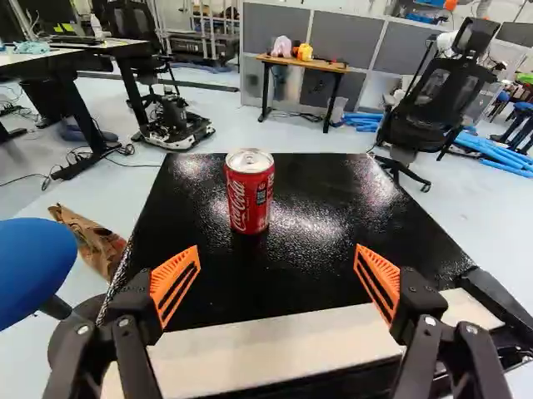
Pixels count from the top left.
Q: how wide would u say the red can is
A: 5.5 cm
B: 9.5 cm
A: A
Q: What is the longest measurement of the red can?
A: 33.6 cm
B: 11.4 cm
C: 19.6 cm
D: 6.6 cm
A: B
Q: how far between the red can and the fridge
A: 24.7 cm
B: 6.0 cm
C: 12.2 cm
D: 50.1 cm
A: C
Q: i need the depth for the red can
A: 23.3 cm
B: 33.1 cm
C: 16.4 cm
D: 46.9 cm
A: A
